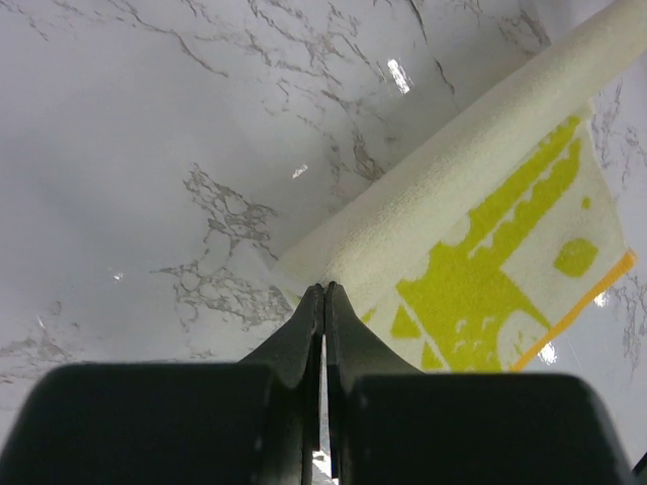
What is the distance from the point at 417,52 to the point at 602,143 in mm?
178

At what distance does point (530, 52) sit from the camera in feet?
0.848

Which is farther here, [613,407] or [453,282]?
[613,407]

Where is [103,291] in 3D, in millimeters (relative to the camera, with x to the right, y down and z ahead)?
(-107, 22, 186)

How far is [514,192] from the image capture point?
0.888 ft

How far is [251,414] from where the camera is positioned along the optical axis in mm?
34

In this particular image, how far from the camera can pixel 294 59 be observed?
0.660ft

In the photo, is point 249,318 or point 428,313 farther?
point 428,313

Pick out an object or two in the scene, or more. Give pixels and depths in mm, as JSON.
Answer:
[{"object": "towel", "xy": [485, 232], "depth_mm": 267}]

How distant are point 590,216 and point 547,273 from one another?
0.060 m

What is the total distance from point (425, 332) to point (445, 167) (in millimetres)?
129

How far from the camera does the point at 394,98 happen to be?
0.743 feet

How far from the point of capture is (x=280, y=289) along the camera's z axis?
219mm

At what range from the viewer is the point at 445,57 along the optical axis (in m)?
0.235

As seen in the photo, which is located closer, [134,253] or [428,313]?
[134,253]

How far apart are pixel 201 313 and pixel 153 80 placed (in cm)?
11.5

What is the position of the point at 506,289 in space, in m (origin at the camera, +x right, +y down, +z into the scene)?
(0.128, 0.033, 0.284)

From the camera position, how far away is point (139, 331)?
19.5 centimetres
